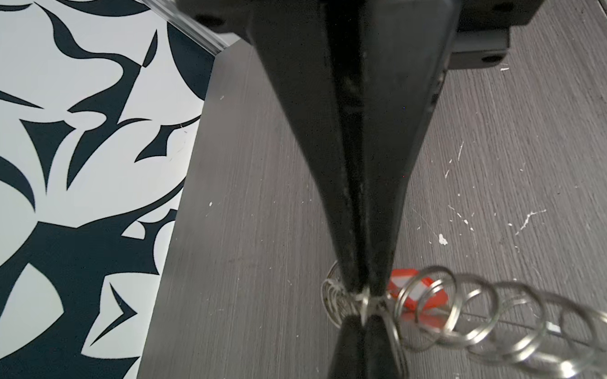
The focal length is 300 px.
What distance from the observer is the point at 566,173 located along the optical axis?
22.5cm

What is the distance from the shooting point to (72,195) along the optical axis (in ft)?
1.915

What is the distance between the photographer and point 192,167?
0.684 m

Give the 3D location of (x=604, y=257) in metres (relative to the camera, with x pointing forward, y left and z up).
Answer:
(0.196, -0.229, -0.050)

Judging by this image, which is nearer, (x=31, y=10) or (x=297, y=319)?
(x=297, y=319)

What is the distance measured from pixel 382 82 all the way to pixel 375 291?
2.23 inches

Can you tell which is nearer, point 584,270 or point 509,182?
point 584,270

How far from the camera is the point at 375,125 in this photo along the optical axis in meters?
0.072

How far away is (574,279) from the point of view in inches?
8.12

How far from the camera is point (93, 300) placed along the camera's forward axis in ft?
1.887

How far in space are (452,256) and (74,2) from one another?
77.6cm

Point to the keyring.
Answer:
(502, 325)

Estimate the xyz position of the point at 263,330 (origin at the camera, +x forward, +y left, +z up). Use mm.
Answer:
(409, 43, -162)

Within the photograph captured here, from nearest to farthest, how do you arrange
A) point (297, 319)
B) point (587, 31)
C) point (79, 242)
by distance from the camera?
point (587, 31) → point (297, 319) → point (79, 242)

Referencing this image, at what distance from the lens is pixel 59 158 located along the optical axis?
57.9 centimetres

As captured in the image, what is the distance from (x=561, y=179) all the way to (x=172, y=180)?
0.681 meters

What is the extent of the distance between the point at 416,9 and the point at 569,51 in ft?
1.029

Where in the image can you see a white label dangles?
(413, 295)

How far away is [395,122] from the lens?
2.77 inches
